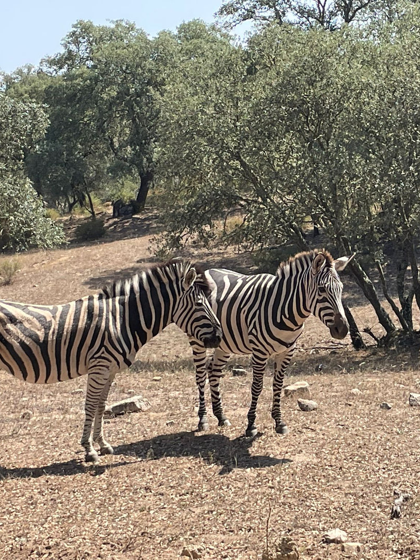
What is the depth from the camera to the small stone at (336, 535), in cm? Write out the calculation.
Edge pixels: (323, 536), (347, 536)
Real size parallel to the image plane ≈ 18.8 cm
Size in pixels = 347 - 323 = 24 px
Focal length ≈ 730 px
Depth = focal length * real size / size in pixels = 730 * 18.8 / 24 = 571.8 cm
